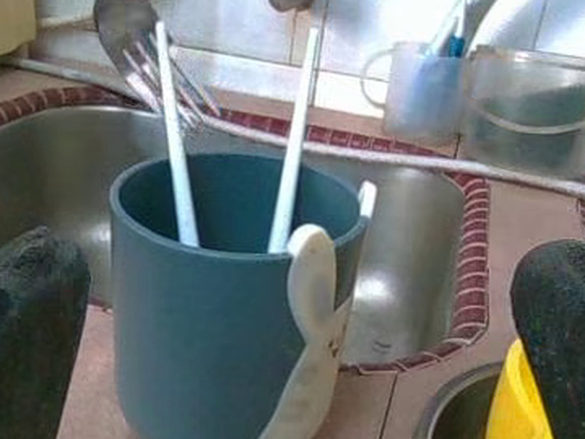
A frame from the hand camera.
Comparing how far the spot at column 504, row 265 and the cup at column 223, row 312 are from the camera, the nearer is the cup at column 223, row 312.
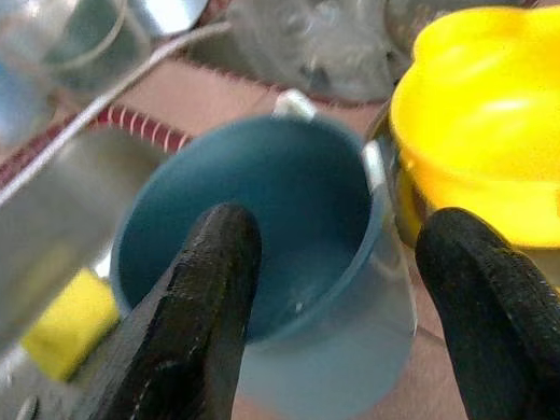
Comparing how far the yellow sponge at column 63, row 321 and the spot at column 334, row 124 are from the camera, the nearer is the spot at column 334, row 124.
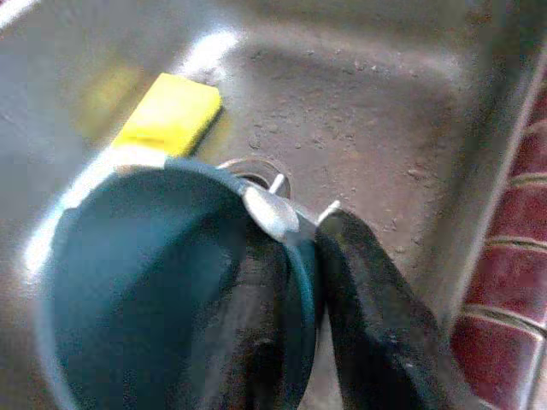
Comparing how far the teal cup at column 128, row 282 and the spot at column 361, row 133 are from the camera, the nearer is the teal cup at column 128, row 282.
